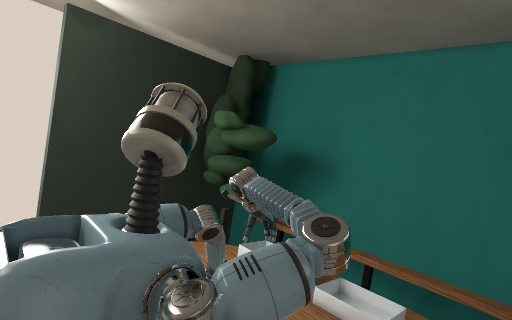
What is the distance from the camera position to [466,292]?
1917 mm

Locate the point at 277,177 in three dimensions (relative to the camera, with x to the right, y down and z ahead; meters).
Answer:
(0.251, 0.204, 3.591)

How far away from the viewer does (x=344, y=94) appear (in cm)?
306.7

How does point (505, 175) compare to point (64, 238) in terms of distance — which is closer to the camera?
point (64, 238)

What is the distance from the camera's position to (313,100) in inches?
130.90

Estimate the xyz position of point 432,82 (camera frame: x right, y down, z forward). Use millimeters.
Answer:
(1438, -632, 2510)

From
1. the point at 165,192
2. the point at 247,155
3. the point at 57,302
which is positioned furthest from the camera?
the point at 247,155

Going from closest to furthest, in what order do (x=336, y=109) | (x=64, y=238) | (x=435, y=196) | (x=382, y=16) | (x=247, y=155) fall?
1. (x=64, y=238)
2. (x=382, y=16)
3. (x=435, y=196)
4. (x=336, y=109)
5. (x=247, y=155)

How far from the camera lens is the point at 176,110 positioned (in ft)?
2.230

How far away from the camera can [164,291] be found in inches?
20.46

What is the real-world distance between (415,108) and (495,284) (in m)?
1.405

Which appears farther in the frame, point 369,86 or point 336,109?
point 336,109

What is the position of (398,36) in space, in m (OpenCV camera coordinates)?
(1.109, -0.962, 2.399)

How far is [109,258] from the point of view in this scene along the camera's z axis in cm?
50.2

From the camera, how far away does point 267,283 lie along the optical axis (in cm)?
49.4

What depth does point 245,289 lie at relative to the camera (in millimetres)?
487

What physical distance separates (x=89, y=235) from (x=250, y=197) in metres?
0.381

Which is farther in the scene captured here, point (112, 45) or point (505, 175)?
point (112, 45)

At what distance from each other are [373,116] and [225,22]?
157.3cm

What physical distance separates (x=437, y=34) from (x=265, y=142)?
1539 mm

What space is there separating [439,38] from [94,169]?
10.050 feet

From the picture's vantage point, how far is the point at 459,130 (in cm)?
234.9

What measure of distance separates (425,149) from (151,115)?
96.66 inches
